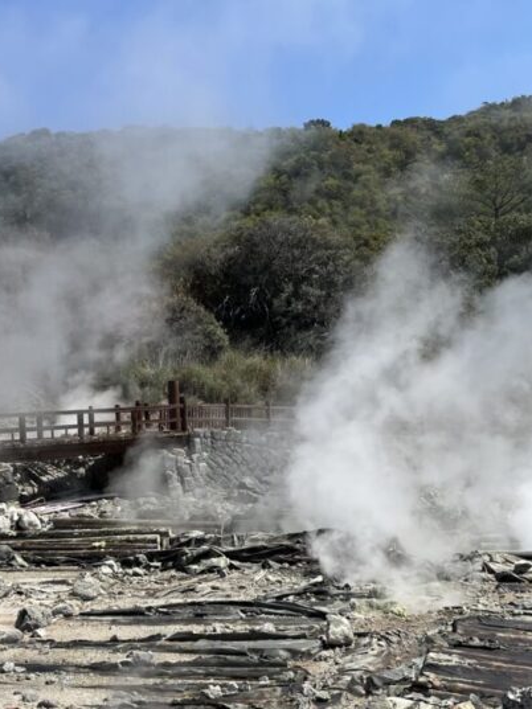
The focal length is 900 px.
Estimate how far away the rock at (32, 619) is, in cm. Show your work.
Endpoints: (15, 619), (50, 619)
Actual size ≈ 34.8 cm
Apparent size = 50 − 15 = 35 px
Depth = focal length × actual size ÷ apparent size = 900 × 34.8 ÷ 35 = 894.9 cm
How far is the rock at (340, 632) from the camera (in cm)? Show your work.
Endpoints: (338, 614), (338, 646)
Actual size ≈ 28.1 cm
Apparent size = 646 − 614 = 32 px
Depth = focal length × actual size ÷ apparent size = 900 × 28.1 ÷ 32 = 790.3 cm
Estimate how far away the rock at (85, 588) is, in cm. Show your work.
Endpoints: (70, 590), (104, 591)
Actual size ≈ 38.9 cm
Apparent size = √((104 − 70)² + (591 − 590)²) = 34 px
Depth = focal length × actual size ÷ apparent size = 900 × 38.9 ÷ 34 = 1029.7 cm
